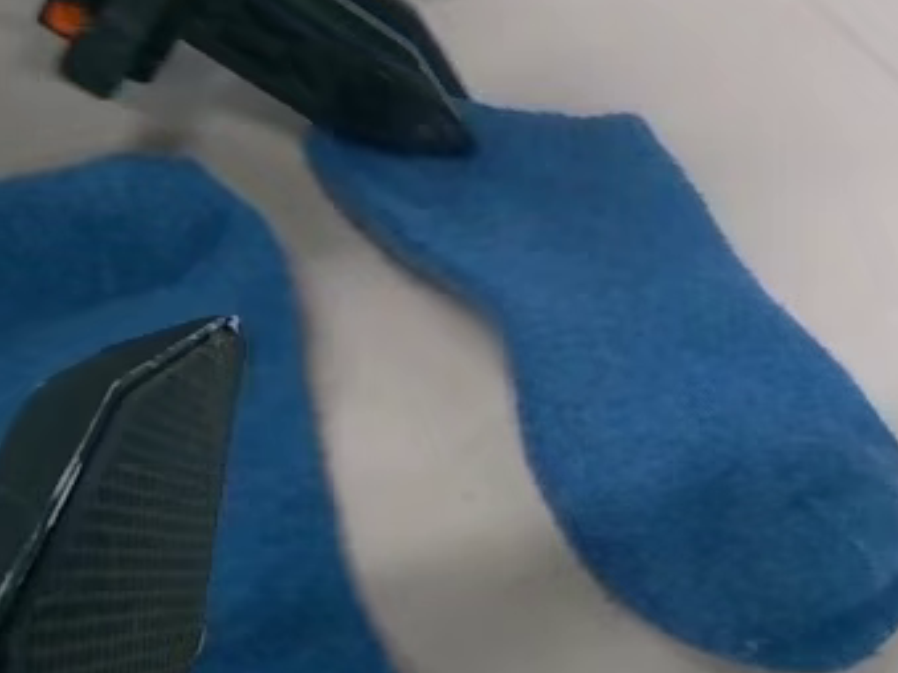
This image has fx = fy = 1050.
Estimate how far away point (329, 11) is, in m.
0.236
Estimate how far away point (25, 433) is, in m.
0.072
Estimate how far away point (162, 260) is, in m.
0.213
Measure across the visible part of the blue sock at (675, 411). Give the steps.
Physical size ≈ 14.2 cm
Opposite edges: (478, 140), (856, 661)
Size in pixels = √((856 - 478)² + (661 - 140)²) = 644 px
